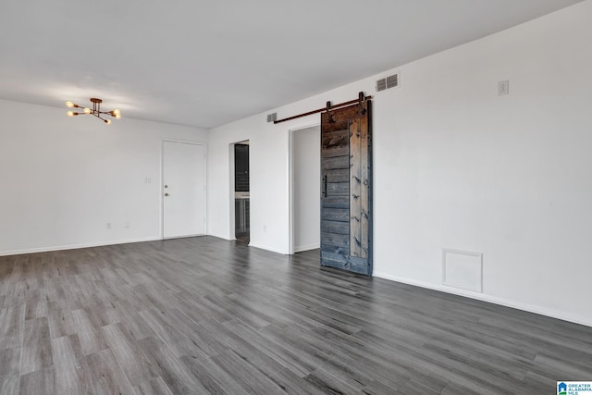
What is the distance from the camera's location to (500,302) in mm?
2783

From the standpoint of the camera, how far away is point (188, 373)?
1.79m

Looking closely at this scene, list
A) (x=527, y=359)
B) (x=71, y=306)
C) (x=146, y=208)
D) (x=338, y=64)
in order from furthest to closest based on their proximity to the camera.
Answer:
1. (x=146, y=208)
2. (x=338, y=64)
3. (x=71, y=306)
4. (x=527, y=359)

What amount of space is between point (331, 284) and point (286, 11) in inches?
109

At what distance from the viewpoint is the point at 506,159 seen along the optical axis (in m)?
2.75

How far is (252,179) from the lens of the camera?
5793 mm

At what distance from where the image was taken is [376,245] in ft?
12.4

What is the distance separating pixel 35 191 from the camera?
5.09m

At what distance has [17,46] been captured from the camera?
116 inches

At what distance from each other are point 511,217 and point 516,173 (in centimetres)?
41

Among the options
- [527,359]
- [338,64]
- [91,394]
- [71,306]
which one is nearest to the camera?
[91,394]

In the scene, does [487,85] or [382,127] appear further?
[382,127]

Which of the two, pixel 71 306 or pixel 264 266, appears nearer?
pixel 71 306

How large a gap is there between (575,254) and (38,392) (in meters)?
3.80

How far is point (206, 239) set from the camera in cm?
662

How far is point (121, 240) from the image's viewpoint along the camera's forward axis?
6004 millimetres

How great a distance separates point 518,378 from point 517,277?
50.0 inches

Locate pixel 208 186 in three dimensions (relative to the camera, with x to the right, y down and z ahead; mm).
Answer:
(-2099, -267, 7168)

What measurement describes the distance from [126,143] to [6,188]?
1978 mm

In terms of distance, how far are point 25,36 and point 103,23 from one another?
2.84ft

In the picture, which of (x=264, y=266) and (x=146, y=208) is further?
(x=146, y=208)

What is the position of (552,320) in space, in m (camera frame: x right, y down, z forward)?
(2.11, 1.01, 2.46)

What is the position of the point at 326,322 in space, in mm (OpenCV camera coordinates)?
(248, 1032, 2467)
